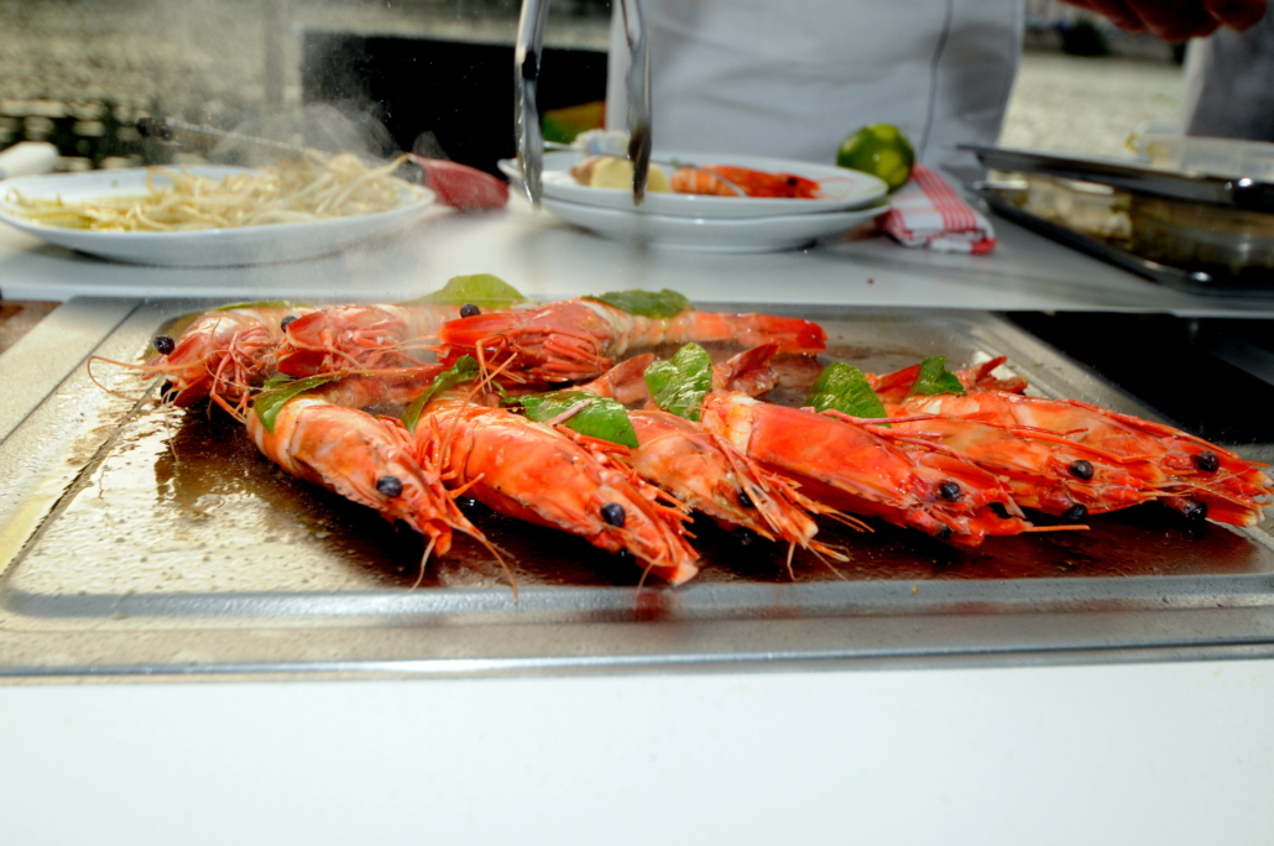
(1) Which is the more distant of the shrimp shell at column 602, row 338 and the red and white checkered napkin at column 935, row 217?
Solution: Probably the red and white checkered napkin.
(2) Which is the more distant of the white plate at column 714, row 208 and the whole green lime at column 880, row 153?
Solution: Probably the whole green lime.
